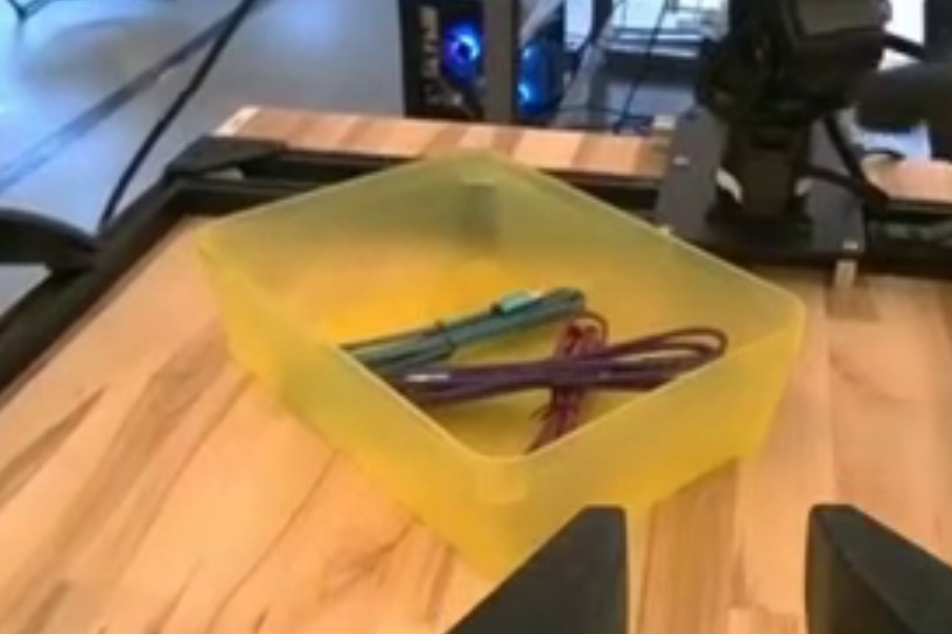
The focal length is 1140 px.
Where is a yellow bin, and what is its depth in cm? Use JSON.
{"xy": [369, 257], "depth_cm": 63.9}
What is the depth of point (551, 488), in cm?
44.2
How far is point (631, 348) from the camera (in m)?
0.555
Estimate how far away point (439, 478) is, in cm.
45.4
